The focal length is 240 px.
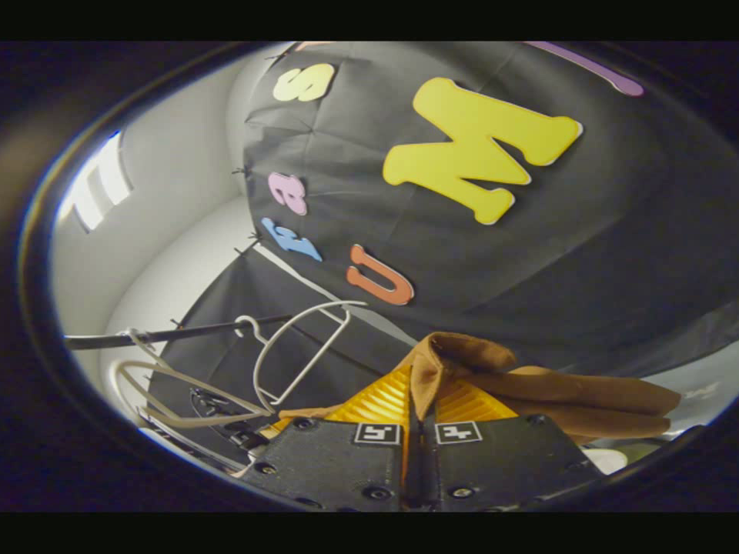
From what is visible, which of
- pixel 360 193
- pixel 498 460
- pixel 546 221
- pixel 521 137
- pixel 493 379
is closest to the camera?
pixel 498 460

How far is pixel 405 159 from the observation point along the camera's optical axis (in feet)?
1.436

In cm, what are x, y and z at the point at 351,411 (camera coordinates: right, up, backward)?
(-1.2, -6.8, -8.9)

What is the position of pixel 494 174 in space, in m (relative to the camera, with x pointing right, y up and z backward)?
(0.220, 0.230, -0.350)

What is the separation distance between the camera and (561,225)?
33.6 cm

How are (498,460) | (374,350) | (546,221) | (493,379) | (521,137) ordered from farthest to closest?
1. (374,350)
2. (546,221)
3. (521,137)
4. (493,379)
5. (498,460)

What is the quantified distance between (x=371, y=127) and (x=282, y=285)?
94.4cm

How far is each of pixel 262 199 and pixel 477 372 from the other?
1033 millimetres

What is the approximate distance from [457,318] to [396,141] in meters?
0.690

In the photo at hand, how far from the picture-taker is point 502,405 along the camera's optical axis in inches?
3.02

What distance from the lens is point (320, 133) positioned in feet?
1.569

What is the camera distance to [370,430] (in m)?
0.066

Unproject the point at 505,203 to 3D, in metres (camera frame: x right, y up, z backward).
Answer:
(0.263, 0.178, -0.389)

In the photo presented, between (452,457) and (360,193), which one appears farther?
(360,193)

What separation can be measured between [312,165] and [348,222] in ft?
0.822

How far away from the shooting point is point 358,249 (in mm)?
798

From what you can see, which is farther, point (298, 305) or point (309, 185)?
point (298, 305)

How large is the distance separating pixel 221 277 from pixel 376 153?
4.123 feet

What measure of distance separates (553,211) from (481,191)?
0.513 feet

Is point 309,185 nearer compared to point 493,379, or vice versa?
point 493,379

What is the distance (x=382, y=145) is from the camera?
1.421 ft

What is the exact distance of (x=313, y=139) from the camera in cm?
50.8

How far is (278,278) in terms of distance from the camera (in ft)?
3.706
